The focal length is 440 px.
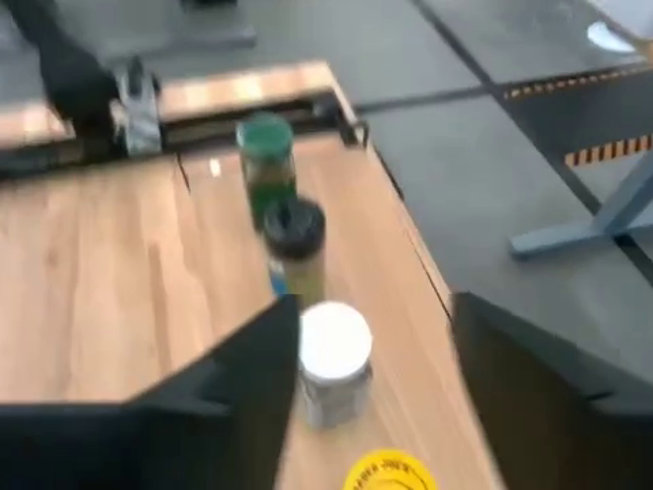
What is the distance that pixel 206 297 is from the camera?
54.1 cm

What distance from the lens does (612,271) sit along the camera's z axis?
1438 mm

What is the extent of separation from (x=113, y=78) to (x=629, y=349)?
146.6cm

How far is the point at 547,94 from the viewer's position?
1.998m

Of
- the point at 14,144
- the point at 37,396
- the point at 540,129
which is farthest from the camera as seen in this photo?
the point at 540,129

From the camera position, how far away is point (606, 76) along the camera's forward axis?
210.6 cm

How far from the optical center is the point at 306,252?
11.51 inches

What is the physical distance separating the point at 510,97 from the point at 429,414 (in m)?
1.983

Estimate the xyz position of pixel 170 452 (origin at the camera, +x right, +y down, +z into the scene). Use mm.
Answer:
(-14, 19, 40)

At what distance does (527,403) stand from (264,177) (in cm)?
32.7

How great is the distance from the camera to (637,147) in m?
1.817

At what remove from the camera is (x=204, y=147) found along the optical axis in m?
0.685

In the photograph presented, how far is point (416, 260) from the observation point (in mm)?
404

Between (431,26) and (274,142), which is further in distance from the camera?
(431,26)

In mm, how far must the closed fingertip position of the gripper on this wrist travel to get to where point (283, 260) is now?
194

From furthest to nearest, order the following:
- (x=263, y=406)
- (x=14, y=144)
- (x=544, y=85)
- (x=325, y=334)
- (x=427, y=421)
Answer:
1. (x=544, y=85)
2. (x=14, y=144)
3. (x=427, y=421)
4. (x=325, y=334)
5. (x=263, y=406)

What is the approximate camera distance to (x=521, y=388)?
0.244 feet

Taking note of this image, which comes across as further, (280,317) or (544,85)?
(544,85)

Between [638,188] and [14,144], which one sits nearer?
[14,144]

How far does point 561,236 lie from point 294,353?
157.5 cm

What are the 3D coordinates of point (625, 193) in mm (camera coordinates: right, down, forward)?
(921, -157, 1331)

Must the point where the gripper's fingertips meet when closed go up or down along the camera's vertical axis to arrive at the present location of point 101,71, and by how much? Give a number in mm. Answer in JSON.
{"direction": "up", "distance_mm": 242}

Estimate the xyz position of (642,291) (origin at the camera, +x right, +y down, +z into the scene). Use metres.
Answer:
(1.025, 0.152, 1.398)

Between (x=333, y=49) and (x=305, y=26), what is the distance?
25.6cm

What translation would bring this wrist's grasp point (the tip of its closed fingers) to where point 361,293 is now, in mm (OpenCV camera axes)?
(18, 24, 274)

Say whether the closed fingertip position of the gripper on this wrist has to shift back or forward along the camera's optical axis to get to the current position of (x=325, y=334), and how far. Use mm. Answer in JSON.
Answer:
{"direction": "forward", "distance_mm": 141}

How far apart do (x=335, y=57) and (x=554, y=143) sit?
1.083 m
